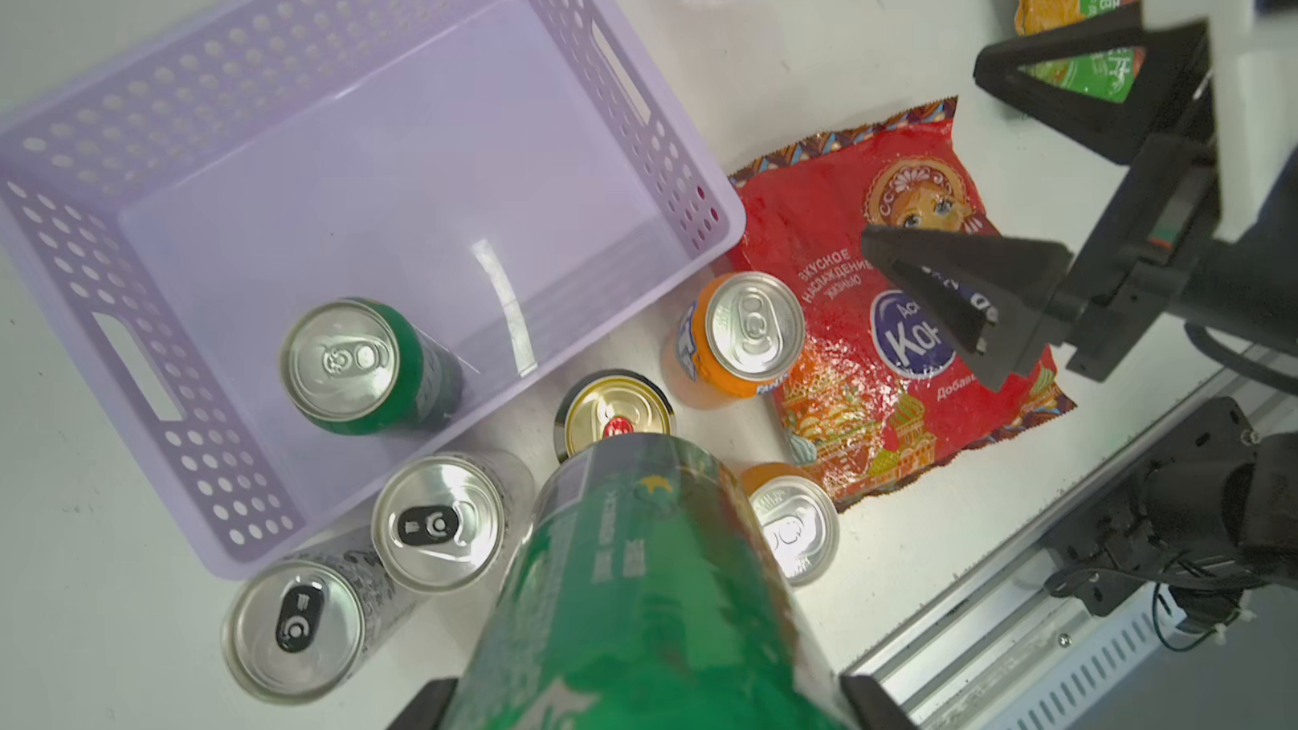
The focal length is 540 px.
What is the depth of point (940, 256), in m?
0.21
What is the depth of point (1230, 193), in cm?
15.2
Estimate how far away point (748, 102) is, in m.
0.42
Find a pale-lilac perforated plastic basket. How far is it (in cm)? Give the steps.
Position in the image: (57, 219)
Opposite edges: (86, 380), (637, 39)
Apparent size = √((637 − 86)² + (380 − 39)²) = 648 px
Real size ≈ 34.5 cm
Depth = focal length × real size / apparent size = 540 × 34.5 / 648 = 28.8 cm
